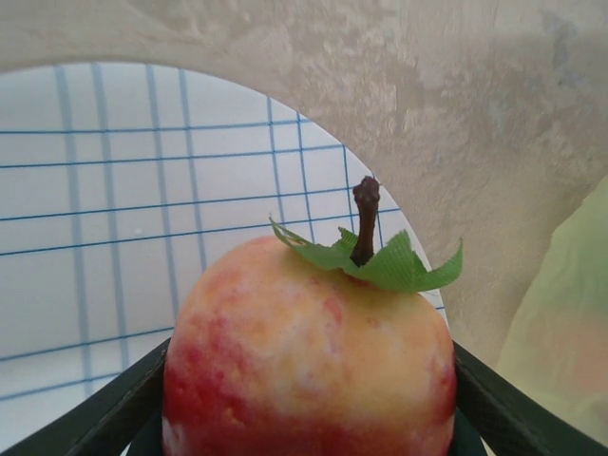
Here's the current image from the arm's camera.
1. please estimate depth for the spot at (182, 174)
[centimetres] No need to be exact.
about 15 centimetres
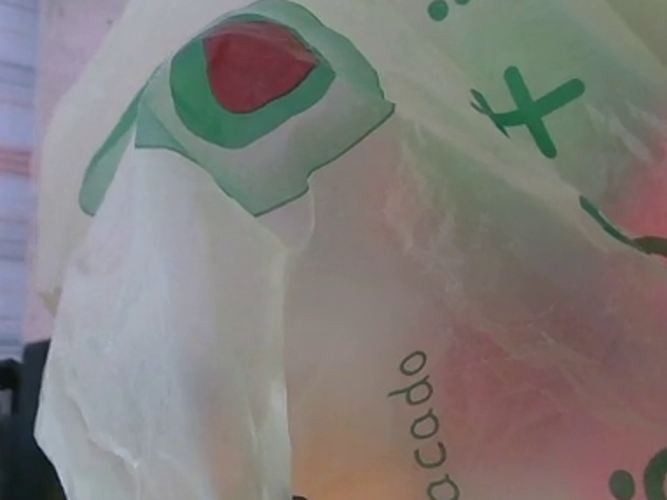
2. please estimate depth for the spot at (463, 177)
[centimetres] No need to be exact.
about 19 centimetres
